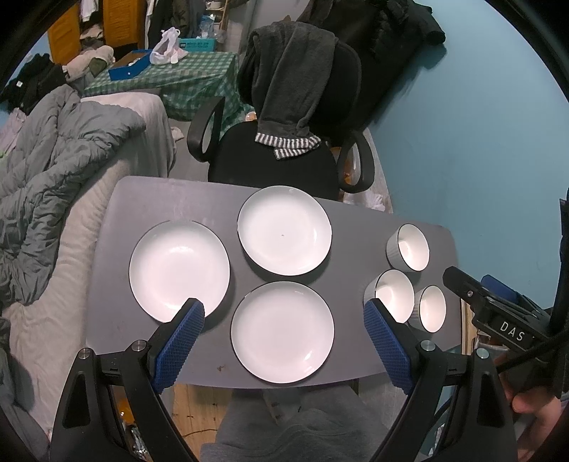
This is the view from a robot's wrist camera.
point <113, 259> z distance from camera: 30.1 centimeters
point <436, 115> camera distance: 57.7 centimeters
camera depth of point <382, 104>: 90.3 centimeters
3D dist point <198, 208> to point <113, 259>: 19.0 centimeters
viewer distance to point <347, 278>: 40.9 centimeters
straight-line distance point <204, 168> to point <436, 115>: 119.8 centimeters
